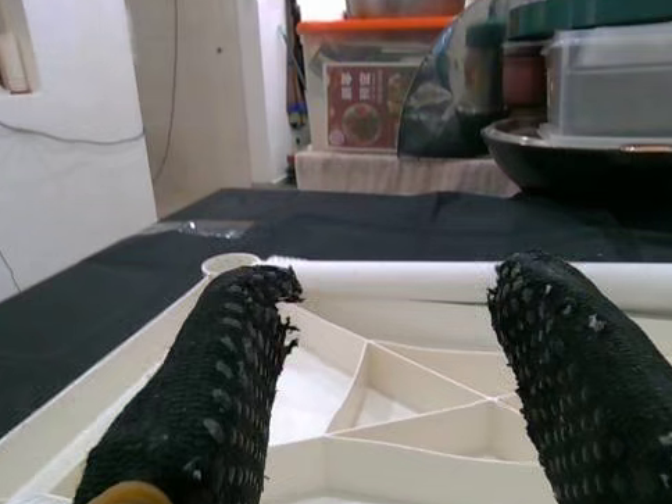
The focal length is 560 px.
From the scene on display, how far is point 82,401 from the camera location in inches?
12.94

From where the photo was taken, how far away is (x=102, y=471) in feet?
0.198

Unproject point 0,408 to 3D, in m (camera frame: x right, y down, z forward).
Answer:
(-0.226, 0.106, 0.382)

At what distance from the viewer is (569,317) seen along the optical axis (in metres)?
0.077

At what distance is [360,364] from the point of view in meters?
0.355

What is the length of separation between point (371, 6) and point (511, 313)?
1.168 metres

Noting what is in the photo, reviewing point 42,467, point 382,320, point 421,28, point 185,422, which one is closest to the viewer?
point 185,422

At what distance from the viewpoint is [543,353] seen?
8.1 centimetres

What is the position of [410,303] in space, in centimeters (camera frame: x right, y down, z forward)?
(5.6, 3.9, 42.5)

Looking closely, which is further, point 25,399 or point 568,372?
point 25,399

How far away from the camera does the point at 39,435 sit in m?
0.298

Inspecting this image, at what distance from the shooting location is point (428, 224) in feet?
2.355

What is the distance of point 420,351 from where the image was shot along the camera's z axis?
36.7 centimetres

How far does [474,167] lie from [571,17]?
0.396 m

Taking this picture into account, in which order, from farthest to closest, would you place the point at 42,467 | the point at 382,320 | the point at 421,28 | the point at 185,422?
the point at 421,28 > the point at 382,320 > the point at 42,467 > the point at 185,422

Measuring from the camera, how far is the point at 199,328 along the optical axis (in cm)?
7.6

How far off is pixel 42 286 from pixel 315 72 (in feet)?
2.537

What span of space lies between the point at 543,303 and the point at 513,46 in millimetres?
1140

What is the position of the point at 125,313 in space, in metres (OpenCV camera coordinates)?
(-0.190, 0.055, 0.512)

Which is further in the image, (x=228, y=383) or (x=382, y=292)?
(x=382, y=292)

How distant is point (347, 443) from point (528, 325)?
22.2 cm

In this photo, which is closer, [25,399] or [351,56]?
[25,399]

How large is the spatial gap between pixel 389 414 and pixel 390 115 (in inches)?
35.39
